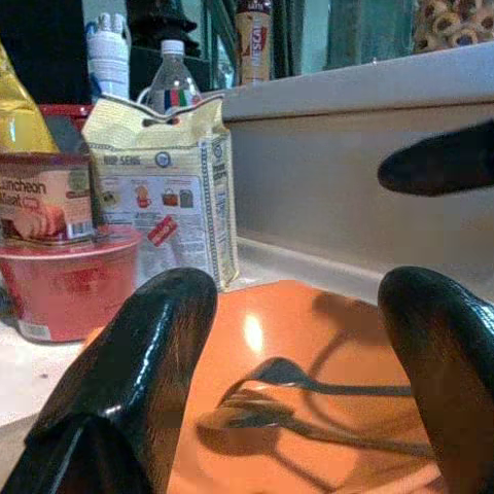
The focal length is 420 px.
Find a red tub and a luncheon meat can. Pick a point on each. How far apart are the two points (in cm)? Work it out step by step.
Red tub: pixel (66, 279), depth ≈ 26.8 cm
Luncheon meat can: pixel (40, 195), depth ≈ 28.0 cm
Gap in the image plane ≈ 6.0 cm
Depth gap = 28.0 − 26.8 = 1.2 cm
Straight-line distance = √(gap in the image plane² + depth gap²) = √(6.0² + 1.2²) = 6.1 cm
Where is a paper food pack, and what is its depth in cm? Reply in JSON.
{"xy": [166, 186], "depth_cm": 32.1}
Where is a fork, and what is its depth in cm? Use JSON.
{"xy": [265, 416], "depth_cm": 20.7}
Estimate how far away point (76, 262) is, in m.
0.27
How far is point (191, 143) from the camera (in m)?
0.31
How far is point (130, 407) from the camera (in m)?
0.06
